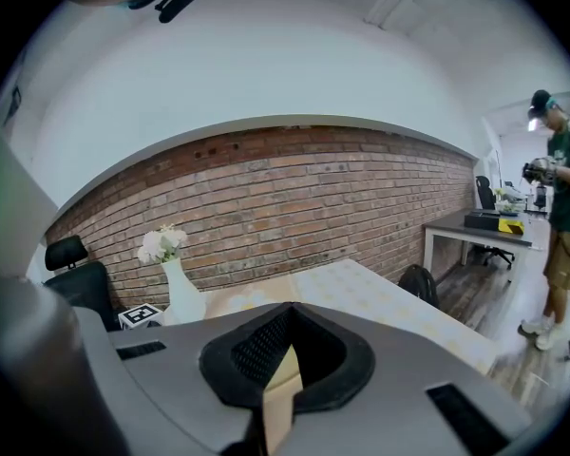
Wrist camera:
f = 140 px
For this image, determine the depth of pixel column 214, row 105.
18.9in
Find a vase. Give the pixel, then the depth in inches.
column 181, row 290, 13.5in
